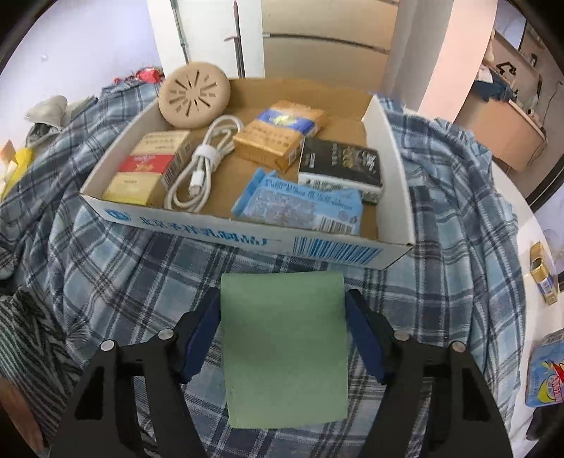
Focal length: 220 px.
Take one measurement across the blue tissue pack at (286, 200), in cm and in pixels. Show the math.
True span ≈ 7.6 cm
Edge pixels: (243, 193), (361, 214)
Span in the image = √((361 − 243)² + (214 − 193)²) = 120 px
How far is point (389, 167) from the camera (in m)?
0.143
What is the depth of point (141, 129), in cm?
17.0
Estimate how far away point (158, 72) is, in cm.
190.7
